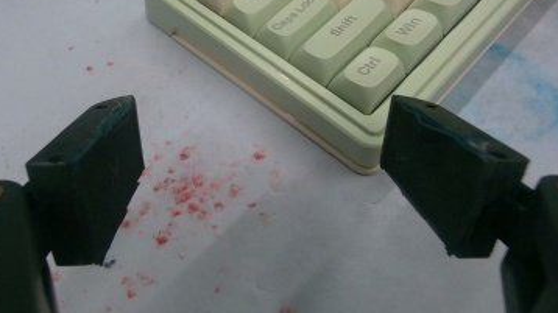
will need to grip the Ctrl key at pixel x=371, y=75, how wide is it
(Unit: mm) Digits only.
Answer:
22
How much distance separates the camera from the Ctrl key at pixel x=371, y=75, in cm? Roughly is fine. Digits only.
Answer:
11
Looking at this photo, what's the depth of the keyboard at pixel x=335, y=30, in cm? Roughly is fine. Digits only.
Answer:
13
